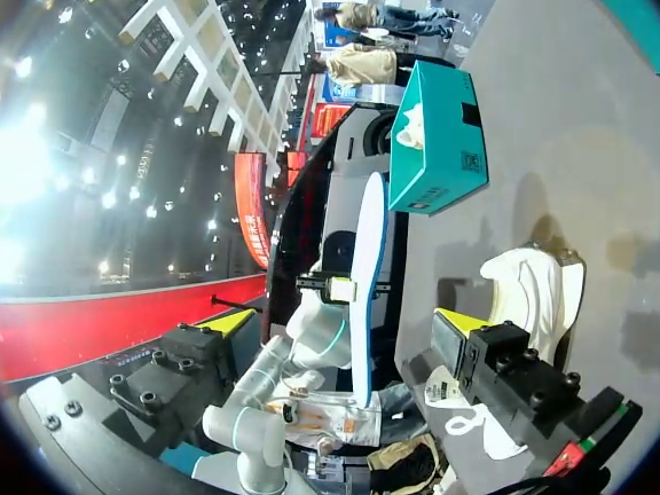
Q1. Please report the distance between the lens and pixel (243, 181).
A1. Roughly 6.36 meters.

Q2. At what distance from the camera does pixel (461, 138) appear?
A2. I'd estimate 0.39 meters.

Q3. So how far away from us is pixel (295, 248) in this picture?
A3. Close to 2.79 meters.

